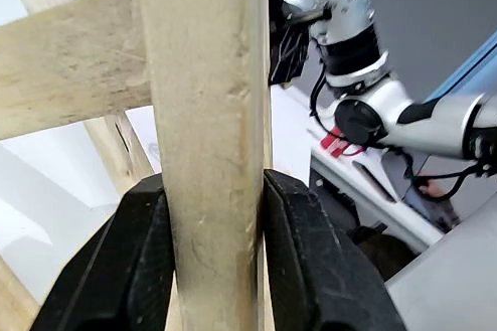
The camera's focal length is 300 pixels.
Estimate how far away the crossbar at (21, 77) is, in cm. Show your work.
Actual span ≈ 3.1 cm
Edge pixels: (8, 24), (34, 131)
Span in the image = √((34 - 8)² + (131 - 24)²) = 110 px
Distance = focal length × actual span / span in the image = 300 × 3.1 / 110 = 8.5 cm
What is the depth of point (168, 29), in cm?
6.3
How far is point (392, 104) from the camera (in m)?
0.38
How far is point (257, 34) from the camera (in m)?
0.06
